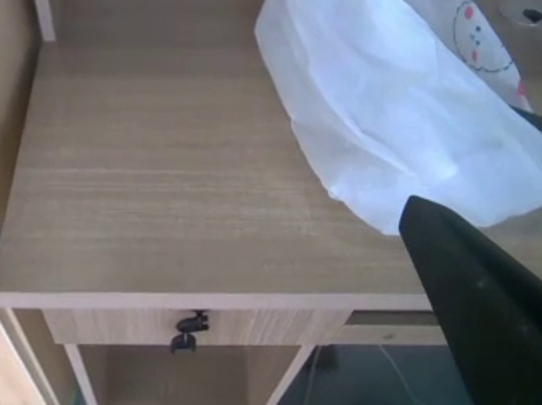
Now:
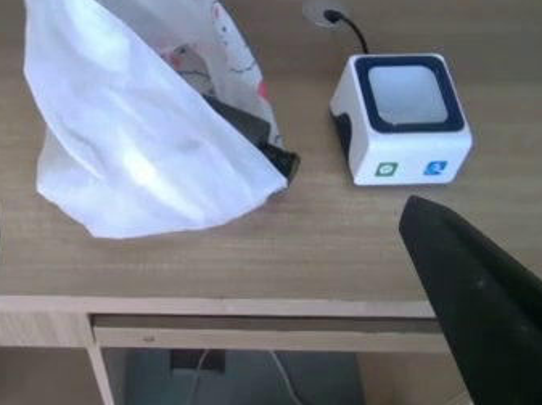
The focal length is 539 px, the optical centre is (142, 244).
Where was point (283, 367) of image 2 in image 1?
[397, 366]
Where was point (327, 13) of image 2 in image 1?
[526, 12]
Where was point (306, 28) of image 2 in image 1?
[508, 27]
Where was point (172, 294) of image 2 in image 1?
hidden
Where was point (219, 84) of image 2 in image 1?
hidden
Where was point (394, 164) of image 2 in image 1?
out of view
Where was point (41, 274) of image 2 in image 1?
[336, 272]
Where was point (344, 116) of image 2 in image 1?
out of view
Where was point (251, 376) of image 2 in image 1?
[366, 375]
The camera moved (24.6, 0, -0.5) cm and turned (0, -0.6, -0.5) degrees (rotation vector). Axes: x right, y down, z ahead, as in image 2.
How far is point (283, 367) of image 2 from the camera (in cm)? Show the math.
Match in image 1: (397, 366)
Lens distortion: small
Corrected for the turn = (397, 366) rotated by (0, 0.6, 0.5) degrees = (403, 369)
Disparity in x = 403 - 283 = 120 px
Pixels from centre = 403 - 142 = 261 px
Depth = (focal length * move right - pixels from centre * move ahead) / disparity = (539 * 24.6 - 261 * (-0.5)) / 120 = (13259.4 - (-130.5)) / 120 = 13389.9 / 120 = 111.6 cm
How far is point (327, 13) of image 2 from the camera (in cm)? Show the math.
Match in image 1: (526, 12)
Lens distortion: too large to triangulate
Estimated depth ~ 62.8 cm
